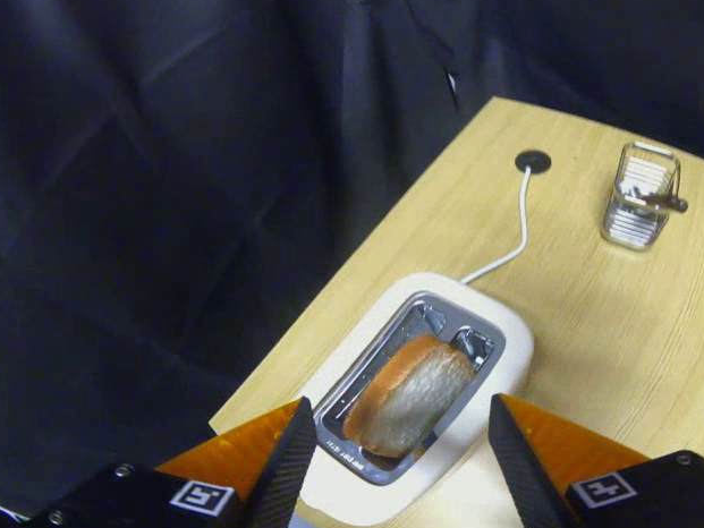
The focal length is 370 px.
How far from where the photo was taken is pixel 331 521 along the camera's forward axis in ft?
1.130

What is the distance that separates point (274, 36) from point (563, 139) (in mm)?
593

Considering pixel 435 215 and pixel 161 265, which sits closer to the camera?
pixel 435 215

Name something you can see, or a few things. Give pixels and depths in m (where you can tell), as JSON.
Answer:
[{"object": "white toaster", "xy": [502, 339], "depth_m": 0.229}, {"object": "wooden table", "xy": [639, 350], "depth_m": 0.301}, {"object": "clear wire-lined container", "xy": [641, 195]}]

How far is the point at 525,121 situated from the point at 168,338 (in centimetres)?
78.6

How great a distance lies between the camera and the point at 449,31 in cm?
69.4

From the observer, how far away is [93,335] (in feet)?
1.677

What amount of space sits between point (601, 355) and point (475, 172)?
1.168 feet

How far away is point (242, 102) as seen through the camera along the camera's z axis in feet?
2.030

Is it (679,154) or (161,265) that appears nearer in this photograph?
(679,154)

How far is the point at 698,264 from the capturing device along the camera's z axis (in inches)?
12.03

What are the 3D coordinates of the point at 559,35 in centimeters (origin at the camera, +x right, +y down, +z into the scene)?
(39.1, -51.9, 51.3)

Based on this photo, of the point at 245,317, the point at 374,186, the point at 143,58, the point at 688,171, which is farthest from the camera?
the point at 374,186

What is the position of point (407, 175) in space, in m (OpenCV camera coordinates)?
(0.153, -0.288, 1.014)

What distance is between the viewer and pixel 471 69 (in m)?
0.776

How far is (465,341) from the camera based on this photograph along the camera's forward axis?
24.0 centimetres

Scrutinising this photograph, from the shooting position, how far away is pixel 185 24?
1.525 ft

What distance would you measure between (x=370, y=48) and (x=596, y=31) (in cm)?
50.1
